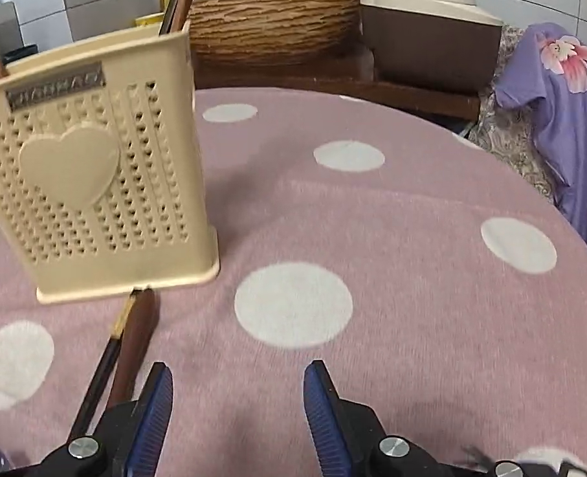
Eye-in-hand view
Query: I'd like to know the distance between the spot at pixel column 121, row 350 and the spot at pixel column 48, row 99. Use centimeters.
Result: Roughly 14.0 centimeters.
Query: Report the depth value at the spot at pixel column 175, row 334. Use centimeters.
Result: The camera is 21.4 centimeters from the spot at pixel column 175, row 334.
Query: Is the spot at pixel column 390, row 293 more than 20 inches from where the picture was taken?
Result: No
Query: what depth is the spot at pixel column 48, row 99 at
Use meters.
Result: I'd say 0.156 meters.
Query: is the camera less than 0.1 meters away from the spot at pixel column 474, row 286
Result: No
